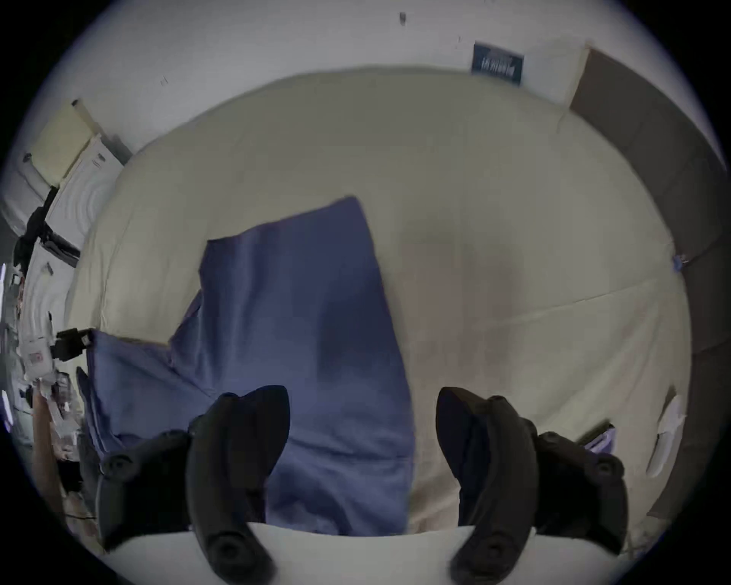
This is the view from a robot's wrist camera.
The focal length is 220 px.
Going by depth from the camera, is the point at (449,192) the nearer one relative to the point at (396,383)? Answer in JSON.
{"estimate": false}
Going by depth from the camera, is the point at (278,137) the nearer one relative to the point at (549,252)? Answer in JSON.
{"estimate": false}
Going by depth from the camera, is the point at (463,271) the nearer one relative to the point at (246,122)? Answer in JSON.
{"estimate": true}
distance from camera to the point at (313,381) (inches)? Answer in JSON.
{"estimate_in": 5.7}
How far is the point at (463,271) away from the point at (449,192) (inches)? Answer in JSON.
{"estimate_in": 3.4}
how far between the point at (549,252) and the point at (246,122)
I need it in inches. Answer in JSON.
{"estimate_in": 21.0}
